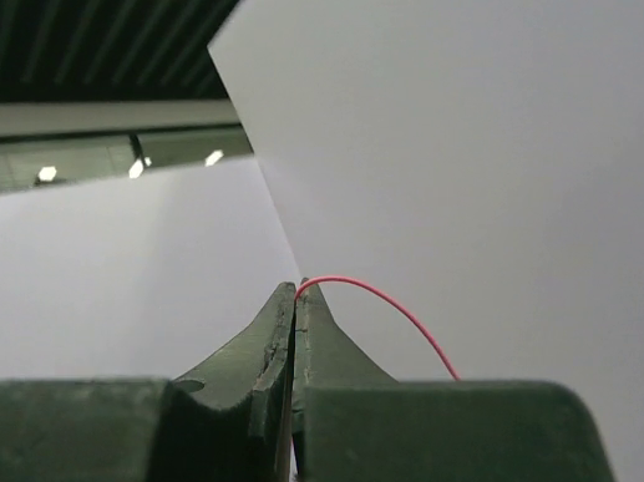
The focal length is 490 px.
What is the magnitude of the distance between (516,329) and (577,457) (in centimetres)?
74.3

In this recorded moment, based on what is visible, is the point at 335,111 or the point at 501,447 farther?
the point at 335,111

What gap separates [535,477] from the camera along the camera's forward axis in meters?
0.03

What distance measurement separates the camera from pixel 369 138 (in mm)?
797

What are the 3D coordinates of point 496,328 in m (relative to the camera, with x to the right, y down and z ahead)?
(0.261, 0.130, 0.740)

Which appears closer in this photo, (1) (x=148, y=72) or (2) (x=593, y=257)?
(2) (x=593, y=257)

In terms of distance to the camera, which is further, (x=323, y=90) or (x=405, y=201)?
(x=323, y=90)

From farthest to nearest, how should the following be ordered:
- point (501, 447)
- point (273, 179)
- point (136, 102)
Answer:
1. point (136, 102)
2. point (273, 179)
3. point (501, 447)

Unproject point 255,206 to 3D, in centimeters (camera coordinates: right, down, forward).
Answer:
(-13.8, -7.3, 102.5)

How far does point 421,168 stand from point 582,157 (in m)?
0.23

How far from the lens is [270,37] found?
89.1 cm

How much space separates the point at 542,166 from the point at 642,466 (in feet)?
1.36

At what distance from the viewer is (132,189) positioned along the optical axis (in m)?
0.89

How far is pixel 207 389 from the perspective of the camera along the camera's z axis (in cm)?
7.2

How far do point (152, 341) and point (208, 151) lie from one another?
7.378ft

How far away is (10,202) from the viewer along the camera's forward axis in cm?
77.9

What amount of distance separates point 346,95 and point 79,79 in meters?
2.02

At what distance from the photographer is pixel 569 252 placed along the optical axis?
2.051 feet

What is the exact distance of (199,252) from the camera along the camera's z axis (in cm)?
93.0

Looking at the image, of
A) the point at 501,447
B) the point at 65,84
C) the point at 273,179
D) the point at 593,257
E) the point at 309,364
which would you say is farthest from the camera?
the point at 65,84

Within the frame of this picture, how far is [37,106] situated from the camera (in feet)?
7.84

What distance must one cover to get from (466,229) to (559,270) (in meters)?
0.14

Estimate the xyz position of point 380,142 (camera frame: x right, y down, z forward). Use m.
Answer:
(0.093, -0.157, 0.783)
